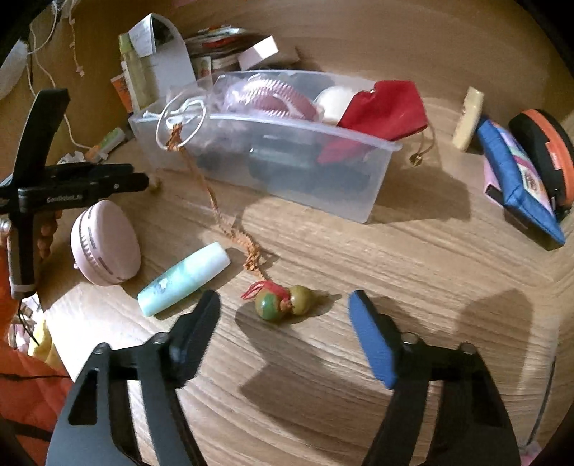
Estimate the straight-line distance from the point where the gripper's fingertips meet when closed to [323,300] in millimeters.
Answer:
23

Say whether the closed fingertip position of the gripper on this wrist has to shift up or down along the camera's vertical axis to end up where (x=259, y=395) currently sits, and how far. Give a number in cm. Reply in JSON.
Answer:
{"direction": "down", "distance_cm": 4.8}

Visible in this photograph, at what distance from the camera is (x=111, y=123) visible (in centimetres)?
32.1

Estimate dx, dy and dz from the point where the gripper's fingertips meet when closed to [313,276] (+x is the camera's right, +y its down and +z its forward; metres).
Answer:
(0.018, -0.012, 0.011)

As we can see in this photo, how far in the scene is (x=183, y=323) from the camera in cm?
7.6

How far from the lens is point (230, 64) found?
0.258 m

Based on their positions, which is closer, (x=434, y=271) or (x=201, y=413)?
(x=201, y=413)

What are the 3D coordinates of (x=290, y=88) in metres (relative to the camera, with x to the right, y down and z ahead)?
(0.005, -0.099, 0.121)

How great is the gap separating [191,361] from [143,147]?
241 mm

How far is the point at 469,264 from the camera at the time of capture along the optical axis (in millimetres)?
131

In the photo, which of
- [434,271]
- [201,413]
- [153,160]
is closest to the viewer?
[201,413]

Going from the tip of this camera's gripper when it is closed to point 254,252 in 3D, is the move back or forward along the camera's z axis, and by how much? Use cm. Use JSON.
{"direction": "forward", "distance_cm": 2.0}

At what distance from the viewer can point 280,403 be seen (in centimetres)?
9.4

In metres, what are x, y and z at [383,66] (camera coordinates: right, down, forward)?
(0.152, -0.261, 0.235)

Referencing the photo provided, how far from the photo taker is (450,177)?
0.636ft

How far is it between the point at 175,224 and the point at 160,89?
317 mm

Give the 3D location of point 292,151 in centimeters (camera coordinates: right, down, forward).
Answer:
(0.6, -5.6, 13.6)

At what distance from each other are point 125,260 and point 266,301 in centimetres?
10.5

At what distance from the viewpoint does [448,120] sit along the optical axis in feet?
0.793

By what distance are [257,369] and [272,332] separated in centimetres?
2.3

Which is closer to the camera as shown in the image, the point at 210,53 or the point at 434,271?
the point at 434,271

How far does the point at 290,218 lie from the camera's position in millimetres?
171

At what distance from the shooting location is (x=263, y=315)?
0.114 m

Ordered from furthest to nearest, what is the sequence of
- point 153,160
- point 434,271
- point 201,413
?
point 153,160
point 434,271
point 201,413

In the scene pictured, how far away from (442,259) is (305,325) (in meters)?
0.115

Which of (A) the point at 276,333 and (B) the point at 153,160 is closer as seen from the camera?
(A) the point at 276,333

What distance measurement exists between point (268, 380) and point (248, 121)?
15.5 centimetres
